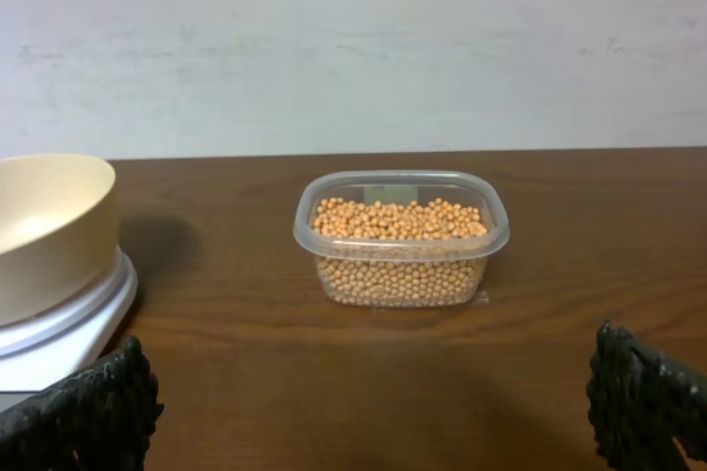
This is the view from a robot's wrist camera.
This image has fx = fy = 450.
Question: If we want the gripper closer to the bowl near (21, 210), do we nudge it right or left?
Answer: left

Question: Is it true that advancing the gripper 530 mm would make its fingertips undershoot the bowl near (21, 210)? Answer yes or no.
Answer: no

